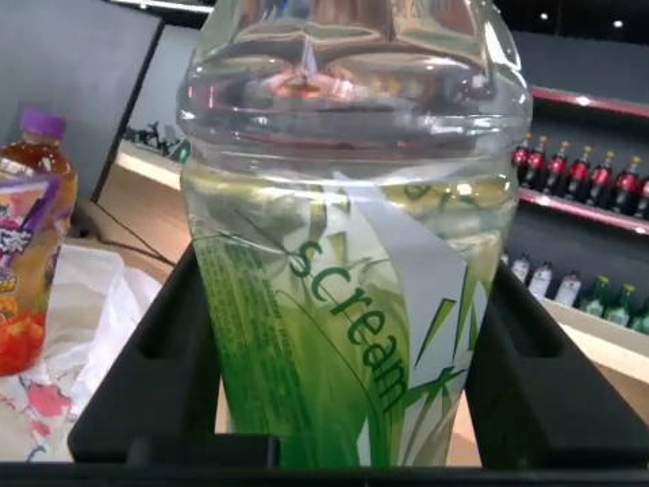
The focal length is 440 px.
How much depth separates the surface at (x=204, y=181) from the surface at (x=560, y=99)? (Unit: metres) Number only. 1.796
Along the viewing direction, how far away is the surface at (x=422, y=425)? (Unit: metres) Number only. 0.092
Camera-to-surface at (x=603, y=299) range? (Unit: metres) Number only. 1.649
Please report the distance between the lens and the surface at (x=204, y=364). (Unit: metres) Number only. 0.086
